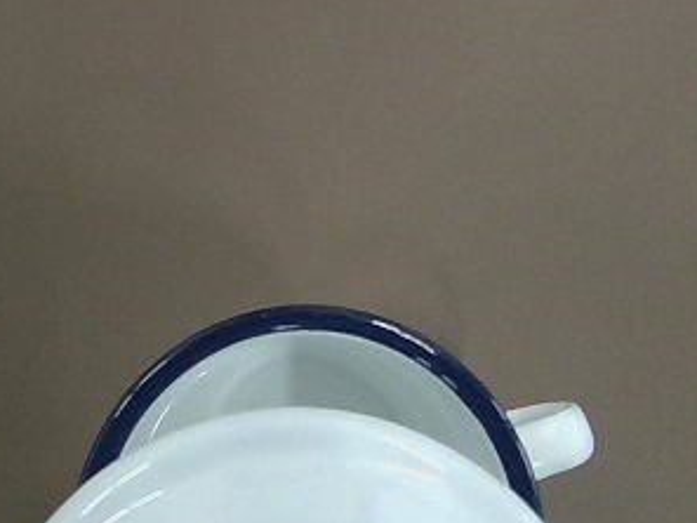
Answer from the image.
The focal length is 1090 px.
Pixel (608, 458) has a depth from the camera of 0.362m.
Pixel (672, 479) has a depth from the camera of 0.363m.
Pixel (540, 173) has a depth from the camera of 0.367m.
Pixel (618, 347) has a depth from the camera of 0.365m.
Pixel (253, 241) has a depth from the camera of 0.354m.
